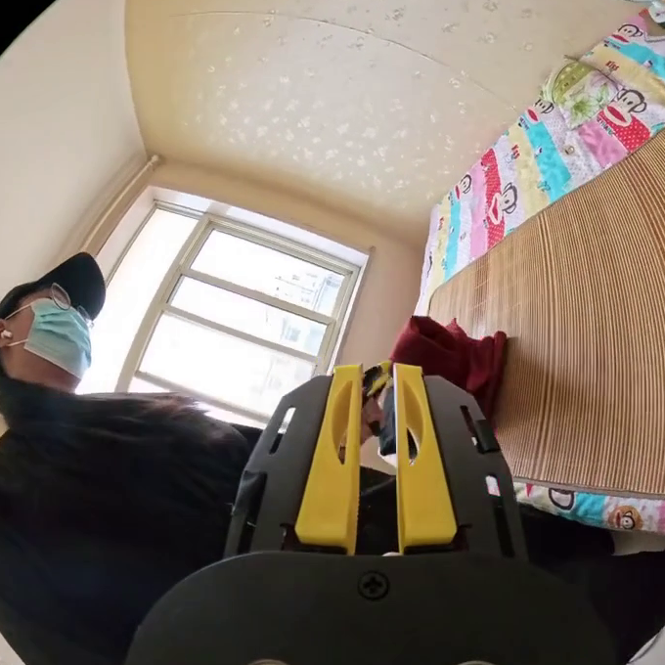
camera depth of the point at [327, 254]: 2.5 metres
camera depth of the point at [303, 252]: 2.5 metres
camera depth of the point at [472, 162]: 1.5 metres
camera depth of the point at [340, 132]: 1.7 metres
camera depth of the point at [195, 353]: 1.9 metres
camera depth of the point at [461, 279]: 1.2 metres
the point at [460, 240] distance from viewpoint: 1.4 metres
